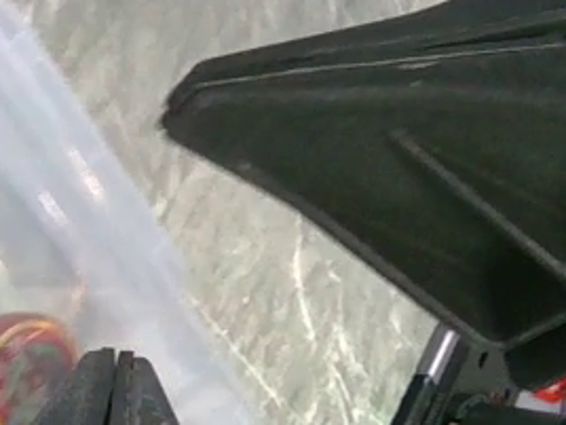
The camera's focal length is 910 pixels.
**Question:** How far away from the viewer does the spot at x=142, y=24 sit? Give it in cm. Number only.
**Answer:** 34.1

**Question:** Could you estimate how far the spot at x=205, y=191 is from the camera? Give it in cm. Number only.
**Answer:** 36.8

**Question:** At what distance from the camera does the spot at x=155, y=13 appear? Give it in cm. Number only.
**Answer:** 34.7

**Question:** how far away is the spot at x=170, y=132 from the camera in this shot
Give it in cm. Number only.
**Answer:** 15.8

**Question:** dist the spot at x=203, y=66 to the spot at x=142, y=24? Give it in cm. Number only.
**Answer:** 19.3

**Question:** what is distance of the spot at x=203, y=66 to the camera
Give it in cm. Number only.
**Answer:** 15.7

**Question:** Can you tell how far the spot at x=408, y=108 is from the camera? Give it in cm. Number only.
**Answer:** 15.2

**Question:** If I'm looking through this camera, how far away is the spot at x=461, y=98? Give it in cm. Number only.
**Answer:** 14.9

